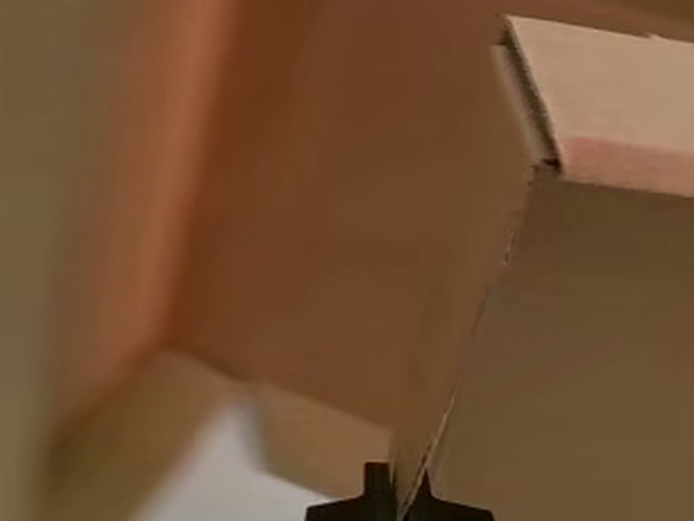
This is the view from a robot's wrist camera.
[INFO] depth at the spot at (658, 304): 22.0 cm
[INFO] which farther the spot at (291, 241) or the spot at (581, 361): The spot at (291, 241)
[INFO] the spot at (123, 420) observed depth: 40.1 cm
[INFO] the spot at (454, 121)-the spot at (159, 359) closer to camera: The spot at (454, 121)
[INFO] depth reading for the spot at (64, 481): 36.2 cm
